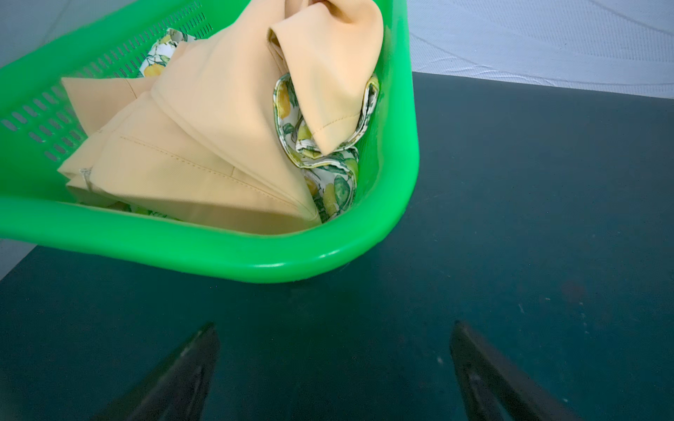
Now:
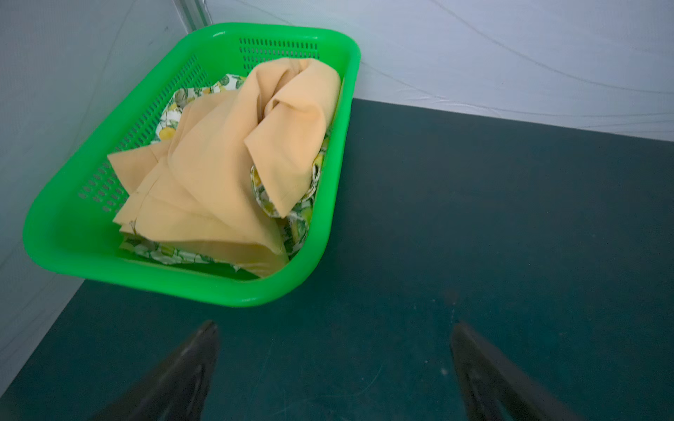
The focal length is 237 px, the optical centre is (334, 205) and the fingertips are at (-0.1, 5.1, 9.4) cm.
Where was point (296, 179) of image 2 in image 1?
[342, 106]
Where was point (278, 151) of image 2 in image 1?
[321, 51]
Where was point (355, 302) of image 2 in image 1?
[427, 304]
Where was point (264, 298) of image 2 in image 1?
[301, 266]
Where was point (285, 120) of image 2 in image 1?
[326, 22]
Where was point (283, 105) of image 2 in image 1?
[323, 4]
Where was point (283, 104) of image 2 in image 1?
[323, 2]
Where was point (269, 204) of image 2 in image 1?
[299, 144]
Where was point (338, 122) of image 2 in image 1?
[398, 43]
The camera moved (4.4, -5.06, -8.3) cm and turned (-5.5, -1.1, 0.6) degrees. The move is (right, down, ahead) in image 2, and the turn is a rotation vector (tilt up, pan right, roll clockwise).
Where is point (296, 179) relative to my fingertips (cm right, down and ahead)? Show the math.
Match in image 1: (342, 106)
Lens distortion: small
Without the rotation = (342, 106) rotated by (5.5, 1.1, -0.6) degrees = (346, 78)
Disparity in y = 78 - 179 = -101 px
Pixels from centre = 78 - 205 = -127 px
Depth = (focal length × move down - pixels from centre × move ahead) / disparity = (237 × (-5.06) - (-127) × (-8.3)) / (-101) = (-1199.22 - 1054.1) / (-101) = -2253.32 / (-101) = 22.3 cm
Right of the camera = (x - centre x) × depth / focal length = (296 - 334) × 22.3 / 237 = -3.6 cm
Down from the camera = (y - centre y) × depth / focal length = (179 - 205) × 22.3 / 237 = -2.4 cm
From the fingertips = (right, down, depth) - fingertips = (-3.6, -2.4, 22.3) - (-0.1, 5.1, 9.4) = (-3.5, -7.5, 12.9) cm
Would the fingertips close on that exact spot? no
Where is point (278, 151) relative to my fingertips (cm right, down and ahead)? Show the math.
Match in image 1: (321, 51)
Lens distortion: small
Without the rotation = (321, 51) rotated by (5.5, 1.1, -0.6) degrees = (323, 17)
Disparity in y = 17 - 151 = -134 px
Pixels from centre = 17 - 205 = -188 px
Depth = (focal length × move down - pixels from centre × move ahead) / disparity = (237 × (-5.06) - (-188) × (-8.3)) / (-134) = (-1199.22 - 1560.4) / (-134) = -2759.62 / (-134) = 20.6 cm
Right of the camera ≈ -4.9 cm
Down from the camera ≈ -4.4 cm
From the fingertips = (right, down, depth) - fingertips = (-4.9, -4.4, 20.6) - (-0.1, 5.1, 9.4) = (-4.8, -9.5, 11.2) cm
Would the fingertips close on that exact spot? no
